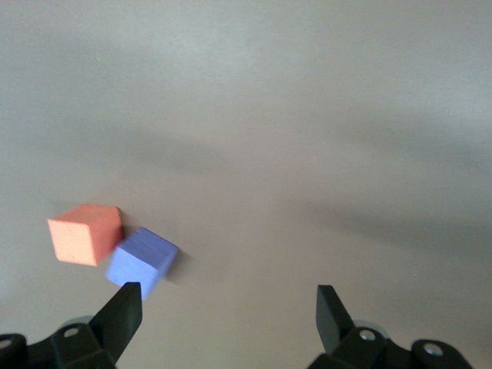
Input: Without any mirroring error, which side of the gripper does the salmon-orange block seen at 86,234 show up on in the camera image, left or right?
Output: left
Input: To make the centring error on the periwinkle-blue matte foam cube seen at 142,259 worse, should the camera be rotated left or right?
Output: right
